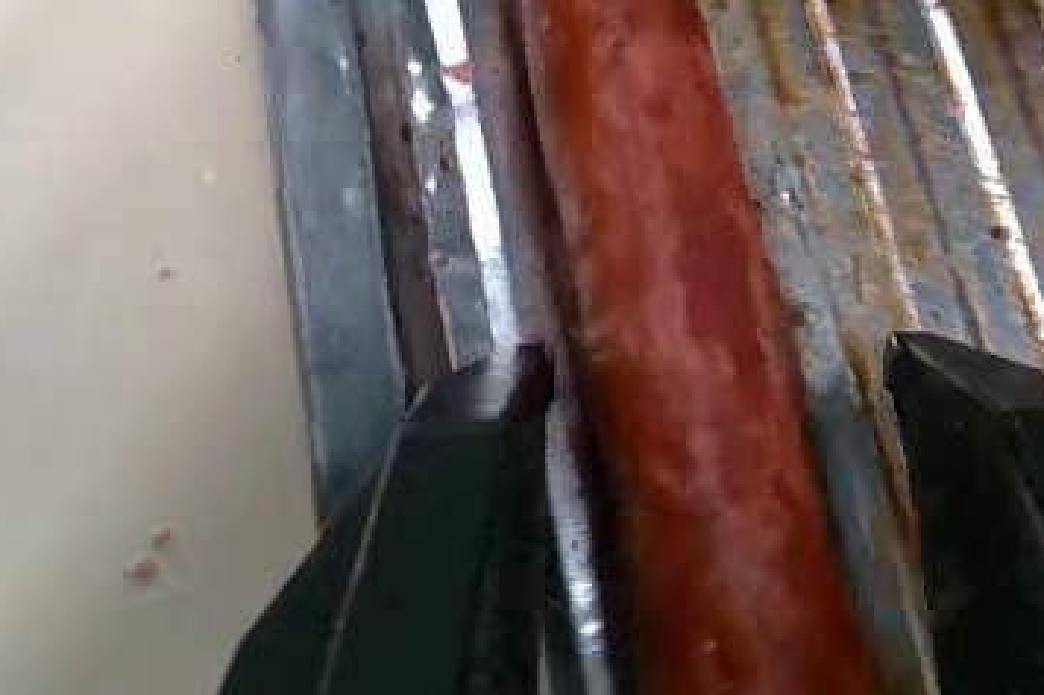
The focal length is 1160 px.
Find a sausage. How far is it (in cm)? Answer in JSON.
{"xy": [755, 655], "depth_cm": 8.9}
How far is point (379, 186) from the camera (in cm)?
11.3
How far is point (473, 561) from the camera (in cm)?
6.6
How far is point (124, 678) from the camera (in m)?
0.101
